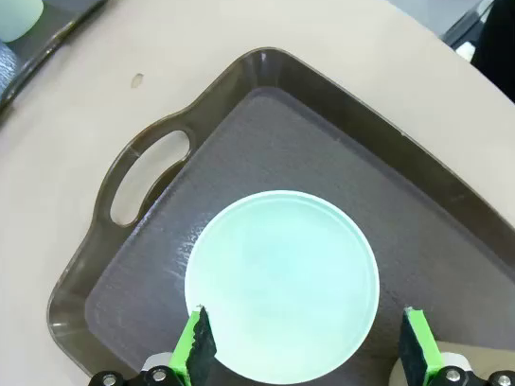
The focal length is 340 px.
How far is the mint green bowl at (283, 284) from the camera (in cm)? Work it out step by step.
Physical size ≈ 11.3 cm
Edges: (232, 203), (335, 368)
Size in pixels = √((335 - 232)² + (368 - 203)²) = 195 px
Distance = focal length × physical size / size in pixels = 340 × 11.3 / 195 = 19.7 cm
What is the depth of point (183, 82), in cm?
26.2
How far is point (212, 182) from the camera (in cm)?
25.1
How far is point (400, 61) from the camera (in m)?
0.294
